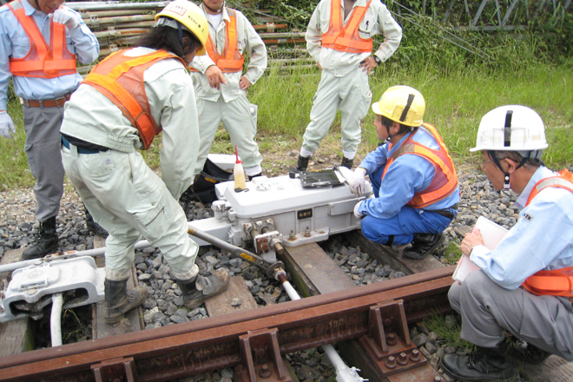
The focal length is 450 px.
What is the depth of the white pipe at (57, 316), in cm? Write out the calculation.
Edges: (57, 293), (55, 346)
Actual size ≈ 31.8 cm
Size in the image = sqrt((57 - 55)^2 + (346 - 293)^2) = 53 px
Depth = focal length * actual size / size in the image = 450 * 31.8 / 53 = 270.0 cm
